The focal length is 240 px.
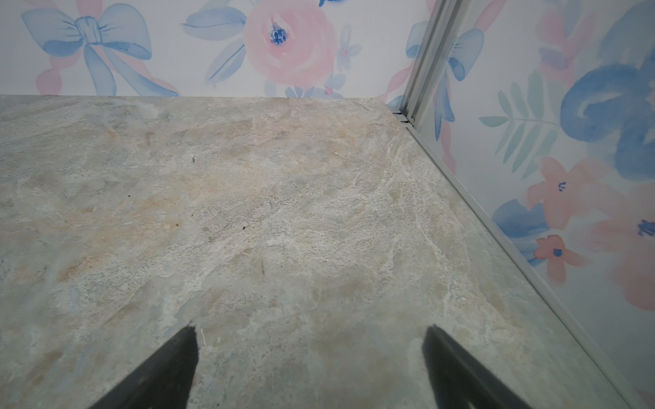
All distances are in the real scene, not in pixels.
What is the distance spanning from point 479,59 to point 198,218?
41.3 cm

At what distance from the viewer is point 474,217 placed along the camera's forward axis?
0.276 m

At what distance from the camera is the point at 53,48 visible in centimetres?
30.0

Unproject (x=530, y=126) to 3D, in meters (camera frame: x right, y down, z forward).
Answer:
(0.235, -0.085, 0.295)

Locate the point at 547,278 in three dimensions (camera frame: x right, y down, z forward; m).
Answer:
(0.249, 0.078, 0.291)

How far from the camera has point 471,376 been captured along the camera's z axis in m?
0.072

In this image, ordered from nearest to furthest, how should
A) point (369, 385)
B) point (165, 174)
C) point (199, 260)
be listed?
point (369, 385), point (199, 260), point (165, 174)

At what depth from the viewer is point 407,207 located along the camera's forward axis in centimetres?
27.1

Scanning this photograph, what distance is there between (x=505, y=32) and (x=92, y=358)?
1.641ft

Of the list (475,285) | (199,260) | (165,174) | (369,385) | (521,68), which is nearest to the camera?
(369,385)

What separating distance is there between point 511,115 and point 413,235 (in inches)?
8.18

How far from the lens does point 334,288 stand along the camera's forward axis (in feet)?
0.647

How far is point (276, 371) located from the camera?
153 millimetres

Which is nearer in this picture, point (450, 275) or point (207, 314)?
point (207, 314)

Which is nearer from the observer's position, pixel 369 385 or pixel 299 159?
pixel 369 385

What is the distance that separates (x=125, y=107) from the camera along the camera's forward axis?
32.7cm

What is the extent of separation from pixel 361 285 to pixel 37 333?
0.735ft

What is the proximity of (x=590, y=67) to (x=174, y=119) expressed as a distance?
1.533 ft

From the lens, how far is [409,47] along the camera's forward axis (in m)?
0.416

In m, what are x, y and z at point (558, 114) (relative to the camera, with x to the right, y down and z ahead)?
(0.242, -0.089, 0.269)

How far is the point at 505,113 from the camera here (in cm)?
32.2

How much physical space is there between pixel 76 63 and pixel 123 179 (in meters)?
0.228

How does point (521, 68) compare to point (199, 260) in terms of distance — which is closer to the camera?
point (199, 260)
